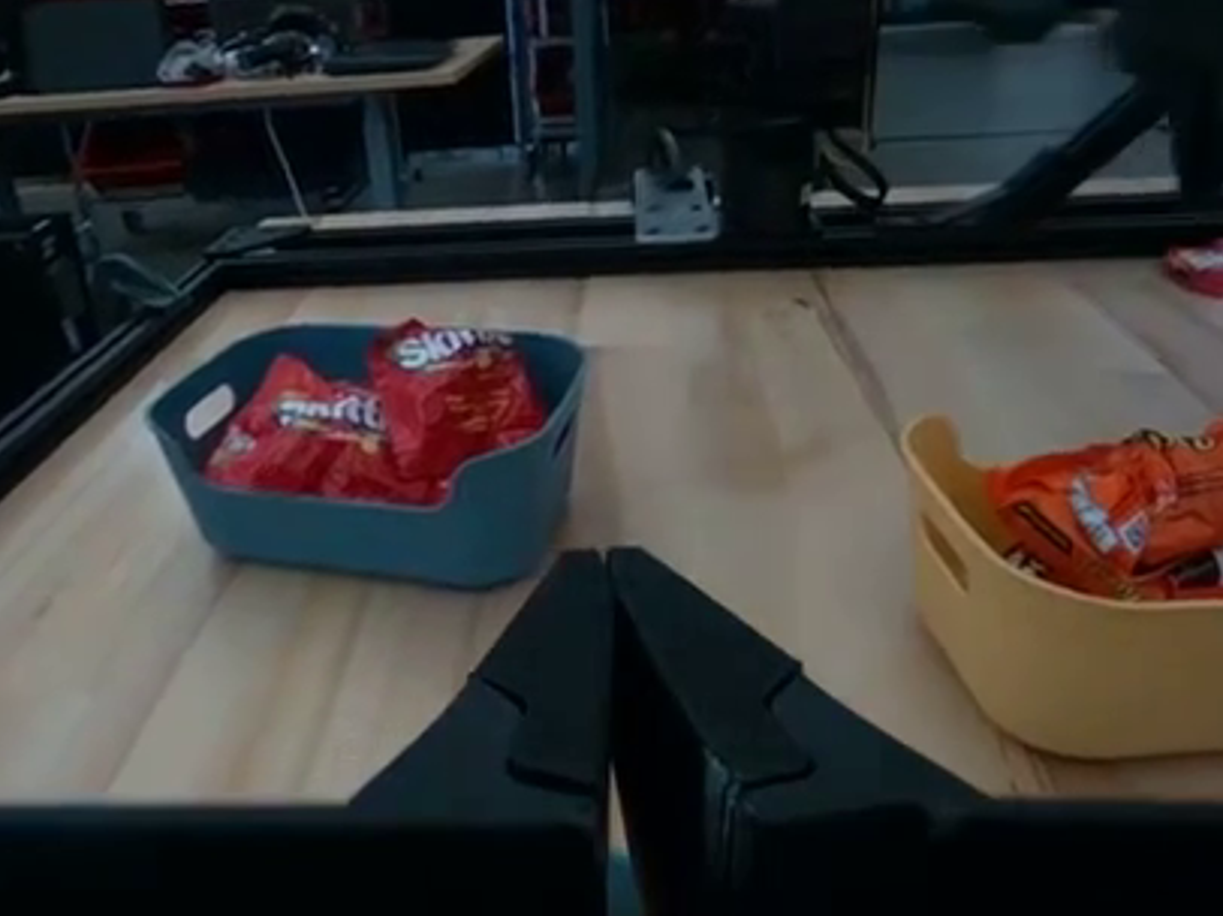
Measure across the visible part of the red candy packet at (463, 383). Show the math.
Actual size ≈ 5.5 cm
Edges: (386, 417), (519, 360)
Apparent size = √((519 - 386)² + (417 - 360)²) = 145 px
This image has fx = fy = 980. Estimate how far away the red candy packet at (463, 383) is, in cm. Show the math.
Depth = focal length × actual size / apparent size = 980 × 5.5 / 145 = 37.2 cm
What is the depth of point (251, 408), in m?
0.372
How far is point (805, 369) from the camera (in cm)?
48.2
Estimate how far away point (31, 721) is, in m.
0.302
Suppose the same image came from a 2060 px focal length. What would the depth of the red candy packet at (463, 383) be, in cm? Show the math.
Depth = focal length × actual size / apparent size = 2060 × 5.5 / 145 = 78.1 cm
